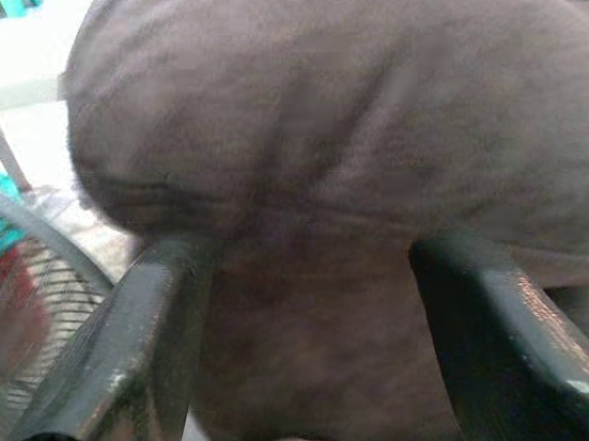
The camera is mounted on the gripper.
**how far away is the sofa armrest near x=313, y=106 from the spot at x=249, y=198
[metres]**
Around 0.030 m.

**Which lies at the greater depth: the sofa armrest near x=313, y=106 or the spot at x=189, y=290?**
That's the sofa armrest near x=313, y=106.

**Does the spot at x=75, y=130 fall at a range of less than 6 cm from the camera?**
no

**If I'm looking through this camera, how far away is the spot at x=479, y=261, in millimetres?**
It's about 78 mm away.

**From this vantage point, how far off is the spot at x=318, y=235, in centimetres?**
Depth: 13.1 cm.

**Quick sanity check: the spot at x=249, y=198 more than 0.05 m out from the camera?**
yes

